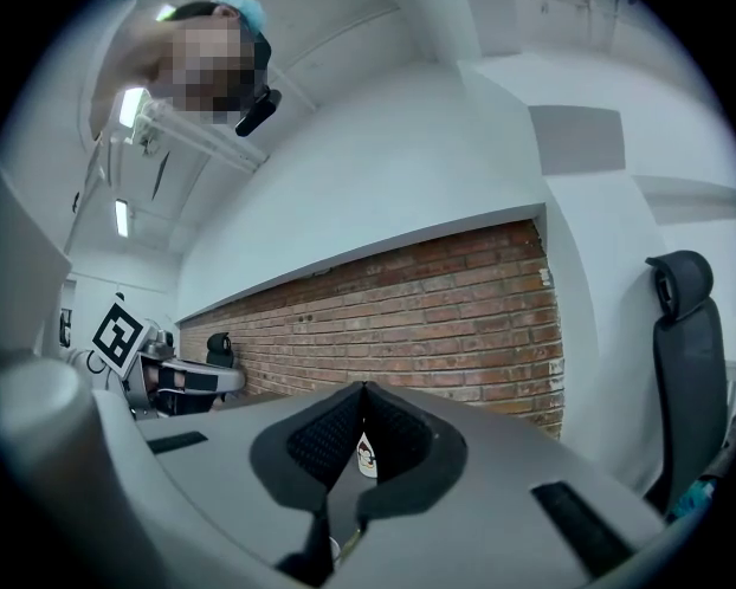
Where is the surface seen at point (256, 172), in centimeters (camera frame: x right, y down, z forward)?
(-114.5, -125.3, 144.3)

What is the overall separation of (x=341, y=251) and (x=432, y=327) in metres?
0.456

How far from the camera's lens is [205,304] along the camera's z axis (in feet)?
4.901

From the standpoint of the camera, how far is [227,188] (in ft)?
5.925

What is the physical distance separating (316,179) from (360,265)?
0.583 m

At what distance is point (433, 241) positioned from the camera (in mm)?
666

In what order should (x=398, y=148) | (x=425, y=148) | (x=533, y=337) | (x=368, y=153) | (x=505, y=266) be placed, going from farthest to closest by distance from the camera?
1. (x=368, y=153)
2. (x=398, y=148)
3. (x=425, y=148)
4. (x=505, y=266)
5. (x=533, y=337)

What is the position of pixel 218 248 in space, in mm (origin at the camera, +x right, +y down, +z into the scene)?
(-1577, -480, 1535)

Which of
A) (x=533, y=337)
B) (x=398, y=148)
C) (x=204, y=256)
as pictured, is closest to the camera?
(x=533, y=337)

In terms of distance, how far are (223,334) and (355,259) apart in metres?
1.159

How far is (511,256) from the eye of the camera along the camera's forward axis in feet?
1.715

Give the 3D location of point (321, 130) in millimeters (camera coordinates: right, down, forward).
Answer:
(-343, -1194, 1010)

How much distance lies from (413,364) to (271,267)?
87.4 centimetres

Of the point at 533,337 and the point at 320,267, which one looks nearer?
the point at 533,337

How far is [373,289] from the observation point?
2.498 ft

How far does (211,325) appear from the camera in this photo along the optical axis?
1.659m

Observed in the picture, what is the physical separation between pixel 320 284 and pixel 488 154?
93.1 centimetres

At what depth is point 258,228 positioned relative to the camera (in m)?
1.106

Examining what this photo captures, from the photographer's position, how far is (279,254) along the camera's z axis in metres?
0.911

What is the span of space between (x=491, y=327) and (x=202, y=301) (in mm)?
2463

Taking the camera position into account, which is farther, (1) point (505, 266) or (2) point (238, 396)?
(2) point (238, 396)

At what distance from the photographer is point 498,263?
0.542 m

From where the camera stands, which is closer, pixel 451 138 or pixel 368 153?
pixel 451 138
